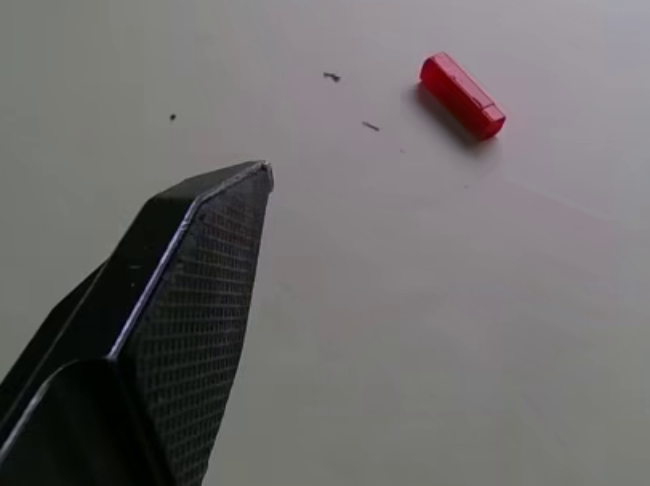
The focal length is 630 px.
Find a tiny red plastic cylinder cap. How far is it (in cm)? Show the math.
Position in the image: (449, 82)
Endpoints: (426, 60), (497, 131)
Span in pixels = √((497 - 426)² + (131 - 60)²) = 100 px
Physical span ≈ 3.3 cm
Distance from the camera = focal length · physical span / span in pixels = 630 · 3.3 / 100 = 20.8 cm
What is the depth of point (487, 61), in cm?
22.5
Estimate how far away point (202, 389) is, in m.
0.073
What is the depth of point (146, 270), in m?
0.065
